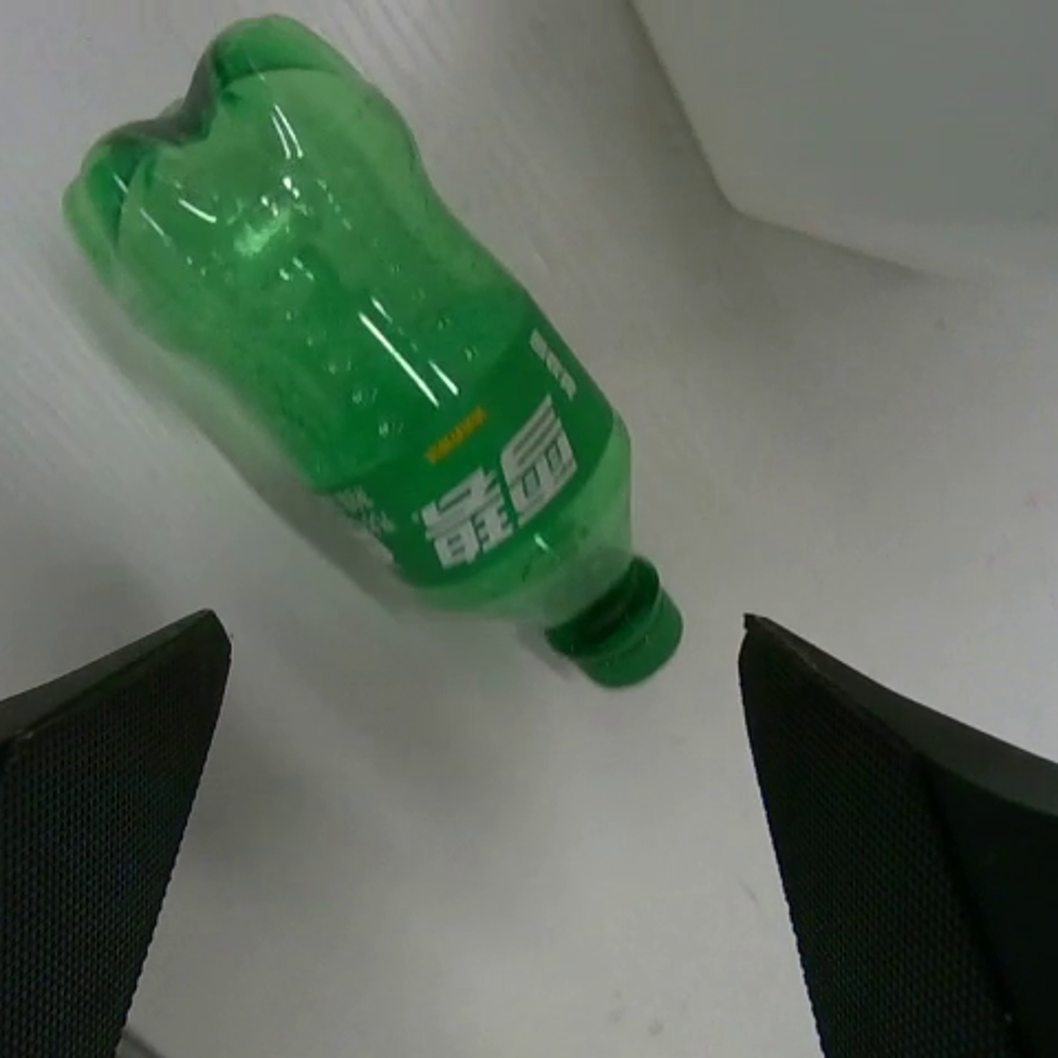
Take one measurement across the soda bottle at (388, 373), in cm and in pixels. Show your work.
True size ≈ 15.8 cm
Edges: (178, 105), (632, 685)
Apparent size = √((632 - 178)² + (685 - 105)²) = 737 px
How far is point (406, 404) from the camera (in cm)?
15.4
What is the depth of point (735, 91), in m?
0.184
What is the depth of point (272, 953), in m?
0.236
